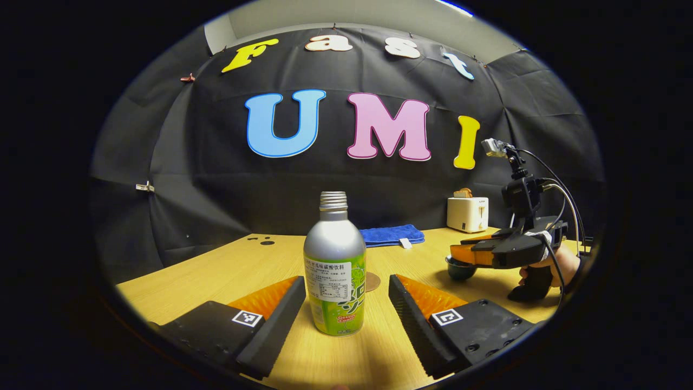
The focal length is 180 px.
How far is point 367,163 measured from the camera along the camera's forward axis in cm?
60.3

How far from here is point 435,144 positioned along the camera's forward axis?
613 mm

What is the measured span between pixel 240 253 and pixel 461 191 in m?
0.909

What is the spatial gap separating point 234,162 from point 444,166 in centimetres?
84.6

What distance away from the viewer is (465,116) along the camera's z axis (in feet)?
1.921

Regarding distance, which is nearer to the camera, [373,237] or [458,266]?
[458,266]

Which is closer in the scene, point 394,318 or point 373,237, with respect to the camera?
point 394,318

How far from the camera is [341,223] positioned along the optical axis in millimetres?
153

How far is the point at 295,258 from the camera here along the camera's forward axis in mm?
447

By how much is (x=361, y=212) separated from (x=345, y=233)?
508mm

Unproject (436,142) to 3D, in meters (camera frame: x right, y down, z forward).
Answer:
(0.372, -0.258, 0.610)

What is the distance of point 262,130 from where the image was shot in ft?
1.734

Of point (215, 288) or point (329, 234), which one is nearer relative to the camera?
point (329, 234)

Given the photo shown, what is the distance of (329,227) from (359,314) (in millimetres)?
116

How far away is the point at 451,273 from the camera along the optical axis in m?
0.256

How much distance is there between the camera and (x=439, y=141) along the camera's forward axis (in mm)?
610

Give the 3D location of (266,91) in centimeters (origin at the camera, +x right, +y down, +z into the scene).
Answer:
(-30.0, -45.7, 48.5)

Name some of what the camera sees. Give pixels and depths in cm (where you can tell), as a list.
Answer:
- desk (243, 265): 35.9 cm
- water bottle (334, 265)
